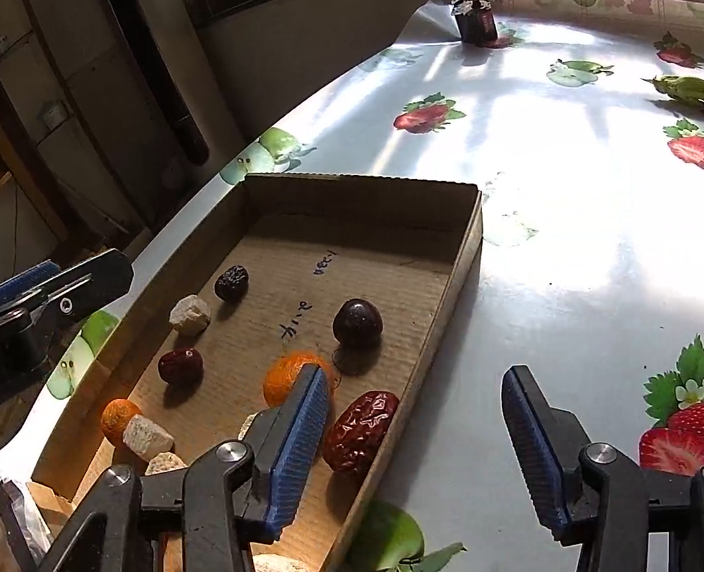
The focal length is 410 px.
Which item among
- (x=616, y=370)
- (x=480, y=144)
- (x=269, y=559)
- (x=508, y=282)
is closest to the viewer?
(x=269, y=559)

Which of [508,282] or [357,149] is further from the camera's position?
[357,149]

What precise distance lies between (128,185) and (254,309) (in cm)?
189.1

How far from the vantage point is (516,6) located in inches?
19.17

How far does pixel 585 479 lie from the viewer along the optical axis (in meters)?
0.069

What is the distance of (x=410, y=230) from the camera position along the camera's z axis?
26.6 cm

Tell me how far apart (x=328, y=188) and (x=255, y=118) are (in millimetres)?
1868

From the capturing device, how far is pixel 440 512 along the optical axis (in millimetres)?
152

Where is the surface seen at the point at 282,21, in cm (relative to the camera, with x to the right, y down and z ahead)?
(-32.4, -105.9, 138.7)

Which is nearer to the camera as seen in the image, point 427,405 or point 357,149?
point 427,405

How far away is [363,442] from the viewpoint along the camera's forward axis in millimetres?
159

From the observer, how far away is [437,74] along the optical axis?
0.449 metres

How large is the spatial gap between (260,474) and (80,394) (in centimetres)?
23.3

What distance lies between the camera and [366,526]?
0.158 meters

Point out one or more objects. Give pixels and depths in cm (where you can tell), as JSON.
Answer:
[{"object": "dark round fruit", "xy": [358, 323], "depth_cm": 20.9}, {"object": "orange", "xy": [290, 376]}, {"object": "dark corked bottle", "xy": [476, 15], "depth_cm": 46.2}, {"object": "red date", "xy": [361, 431], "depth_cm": 16.2}]

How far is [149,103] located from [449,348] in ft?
6.526

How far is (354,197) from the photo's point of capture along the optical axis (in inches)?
10.93

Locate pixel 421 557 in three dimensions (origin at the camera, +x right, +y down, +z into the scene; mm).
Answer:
(25, 114, 141)
